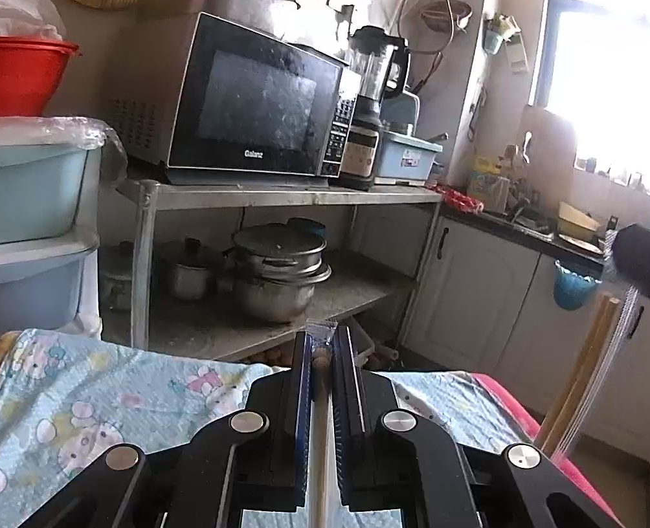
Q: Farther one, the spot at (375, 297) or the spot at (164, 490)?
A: The spot at (375, 297).
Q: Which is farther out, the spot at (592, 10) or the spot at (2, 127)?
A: The spot at (592, 10).
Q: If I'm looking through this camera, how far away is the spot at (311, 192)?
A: 0.8 m.
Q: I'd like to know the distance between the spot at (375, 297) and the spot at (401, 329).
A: 0.4 m.
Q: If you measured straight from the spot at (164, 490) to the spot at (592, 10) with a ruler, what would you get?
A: 2.4 m.
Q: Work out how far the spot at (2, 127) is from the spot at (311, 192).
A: 0.6 m.
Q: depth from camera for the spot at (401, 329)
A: 1.6 m.
